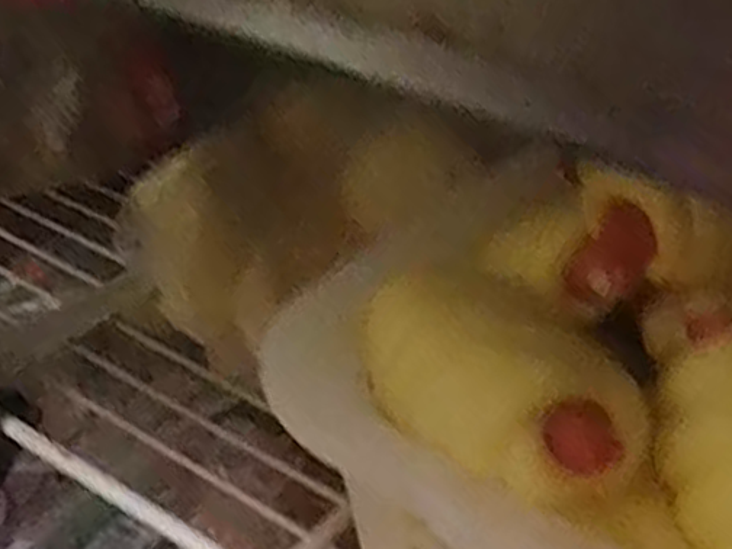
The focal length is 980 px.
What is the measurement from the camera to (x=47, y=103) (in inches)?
21.88

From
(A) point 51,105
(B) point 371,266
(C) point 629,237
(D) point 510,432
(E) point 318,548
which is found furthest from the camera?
(A) point 51,105

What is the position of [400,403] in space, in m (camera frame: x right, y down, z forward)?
(0.009, 0.036, 0.272)

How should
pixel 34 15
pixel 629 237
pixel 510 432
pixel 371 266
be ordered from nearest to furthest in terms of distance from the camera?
pixel 510 432, pixel 629 237, pixel 371 266, pixel 34 15

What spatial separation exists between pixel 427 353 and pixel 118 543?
31.4 cm

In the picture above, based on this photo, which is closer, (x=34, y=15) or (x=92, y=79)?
(x=34, y=15)

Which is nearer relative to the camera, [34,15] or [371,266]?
[371,266]

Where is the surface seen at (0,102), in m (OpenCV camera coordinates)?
(-0.193, -0.091, 0.530)

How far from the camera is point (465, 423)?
247mm

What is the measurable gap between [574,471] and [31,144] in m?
0.428

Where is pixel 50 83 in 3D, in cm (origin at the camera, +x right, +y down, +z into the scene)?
(-17.2, -10.4, 54.5)

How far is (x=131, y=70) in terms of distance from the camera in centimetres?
57.7

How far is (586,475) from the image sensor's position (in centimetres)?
23.9

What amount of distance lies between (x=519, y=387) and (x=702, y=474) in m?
0.049

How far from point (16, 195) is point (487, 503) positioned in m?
0.434

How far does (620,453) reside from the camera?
24.0 centimetres

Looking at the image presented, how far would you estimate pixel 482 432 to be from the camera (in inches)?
9.48

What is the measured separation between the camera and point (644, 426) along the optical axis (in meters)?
0.248

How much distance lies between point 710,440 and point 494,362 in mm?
56

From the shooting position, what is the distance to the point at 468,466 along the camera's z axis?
0.801 feet

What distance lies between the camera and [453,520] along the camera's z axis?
0.259 m
